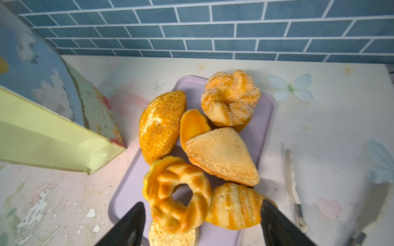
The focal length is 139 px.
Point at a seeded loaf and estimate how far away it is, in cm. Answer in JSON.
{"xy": [160, 125], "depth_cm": 29.0}
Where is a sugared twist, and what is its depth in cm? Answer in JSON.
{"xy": [231, 98], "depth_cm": 29.4}
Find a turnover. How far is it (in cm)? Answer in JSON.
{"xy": [223, 157], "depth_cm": 26.4}
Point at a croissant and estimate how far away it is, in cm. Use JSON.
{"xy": [234, 206], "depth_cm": 22.2}
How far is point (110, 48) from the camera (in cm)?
51.5
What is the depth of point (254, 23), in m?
0.337
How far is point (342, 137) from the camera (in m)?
0.295
